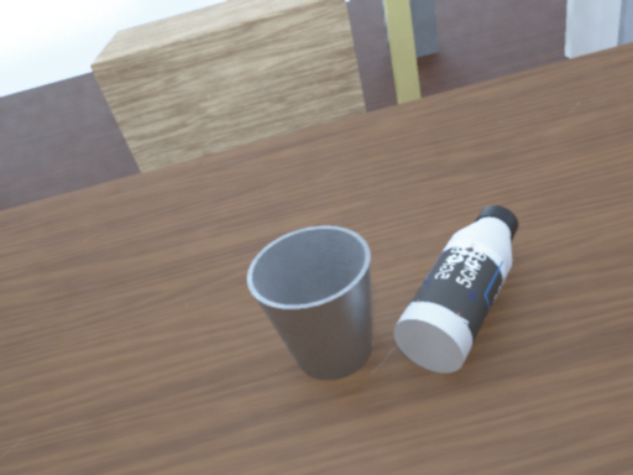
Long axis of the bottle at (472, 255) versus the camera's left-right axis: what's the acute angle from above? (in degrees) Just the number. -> 57
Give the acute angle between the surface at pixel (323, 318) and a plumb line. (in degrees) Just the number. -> 9
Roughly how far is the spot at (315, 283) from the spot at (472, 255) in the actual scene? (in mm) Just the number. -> 108
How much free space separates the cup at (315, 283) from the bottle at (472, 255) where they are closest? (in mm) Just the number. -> 16
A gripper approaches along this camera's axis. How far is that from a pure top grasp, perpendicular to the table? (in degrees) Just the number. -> 55
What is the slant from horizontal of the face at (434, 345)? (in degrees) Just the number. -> 90
